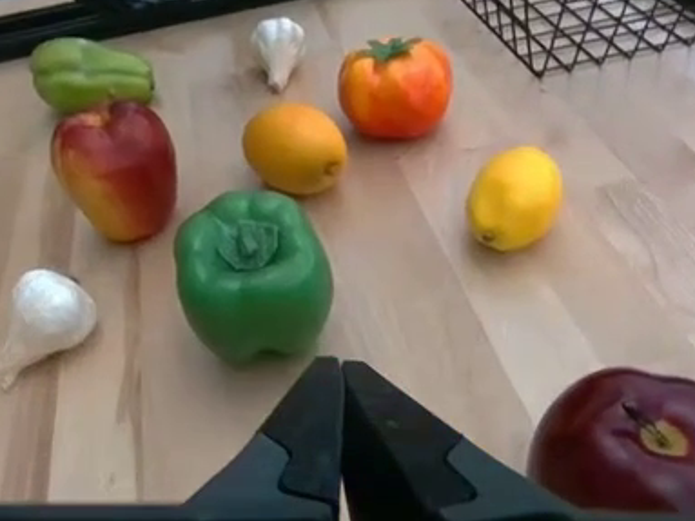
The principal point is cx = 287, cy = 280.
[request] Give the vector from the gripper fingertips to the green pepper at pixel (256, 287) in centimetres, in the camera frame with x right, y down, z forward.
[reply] [-2.6, -1.5, 15.6]
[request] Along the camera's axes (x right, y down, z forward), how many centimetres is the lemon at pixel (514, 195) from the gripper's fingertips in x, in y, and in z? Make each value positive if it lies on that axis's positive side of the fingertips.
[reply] [11.3, -6.6, 21.5]
